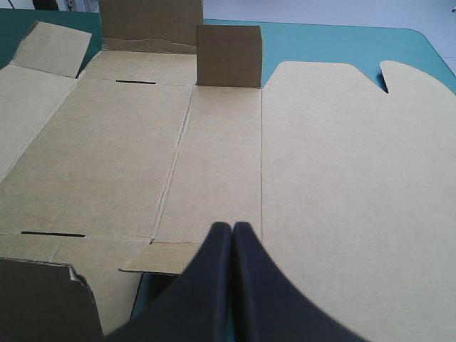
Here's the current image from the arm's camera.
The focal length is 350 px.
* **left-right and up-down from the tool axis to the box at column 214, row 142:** 0.018m to the left / 0.065m down
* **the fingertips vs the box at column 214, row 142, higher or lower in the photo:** lower
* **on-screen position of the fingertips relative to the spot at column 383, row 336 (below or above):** above
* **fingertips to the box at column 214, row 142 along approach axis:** 0.302m
